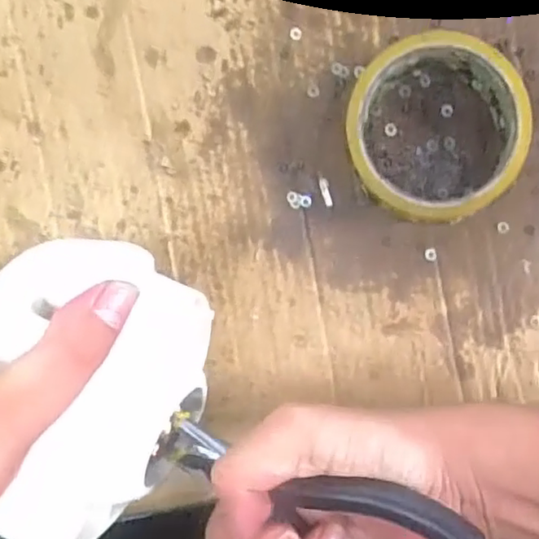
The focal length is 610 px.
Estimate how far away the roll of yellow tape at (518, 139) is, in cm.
32.2
